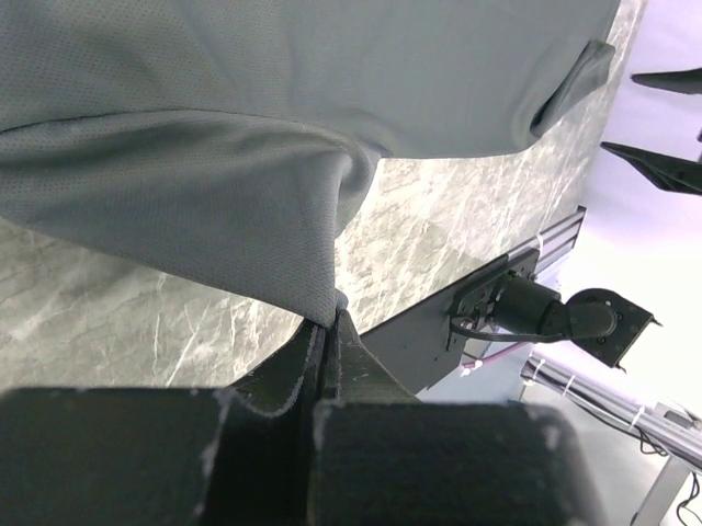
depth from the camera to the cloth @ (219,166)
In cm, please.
I'd estimate 17.8 cm.
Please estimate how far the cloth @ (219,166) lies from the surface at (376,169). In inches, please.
Roughly 4.5 in.
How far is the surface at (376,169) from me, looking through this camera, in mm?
I'd say 265 mm.
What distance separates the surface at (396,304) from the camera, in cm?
It's roughly 35.0 cm from the lens.
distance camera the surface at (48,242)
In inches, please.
5.9 in from the camera.
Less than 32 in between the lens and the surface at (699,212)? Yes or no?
Yes
